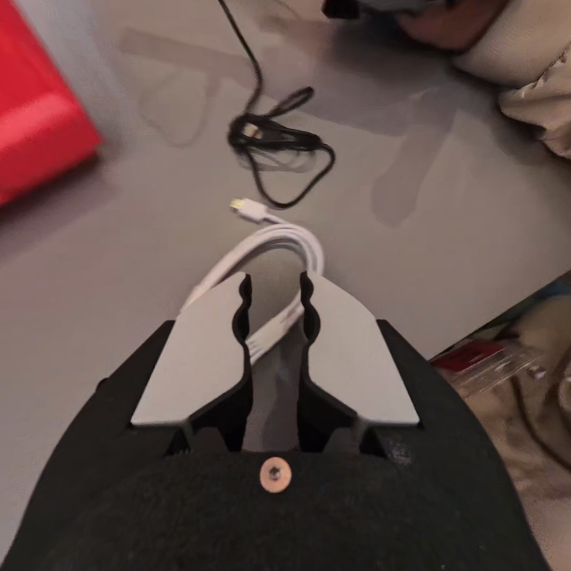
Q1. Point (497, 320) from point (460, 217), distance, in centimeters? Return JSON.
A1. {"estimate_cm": 13.7}

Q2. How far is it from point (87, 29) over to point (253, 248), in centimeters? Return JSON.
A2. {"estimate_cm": 21.9}

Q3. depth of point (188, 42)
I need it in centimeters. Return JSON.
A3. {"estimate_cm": 21.4}

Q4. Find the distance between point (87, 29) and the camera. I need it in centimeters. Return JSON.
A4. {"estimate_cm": 20.5}

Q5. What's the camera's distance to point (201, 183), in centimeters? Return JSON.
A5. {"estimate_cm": 19.2}

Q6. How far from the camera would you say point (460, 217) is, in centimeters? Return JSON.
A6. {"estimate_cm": 21.4}

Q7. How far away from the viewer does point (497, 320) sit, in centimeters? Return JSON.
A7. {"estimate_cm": 27.7}

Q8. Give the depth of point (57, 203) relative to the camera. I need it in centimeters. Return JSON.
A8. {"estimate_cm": 17.5}

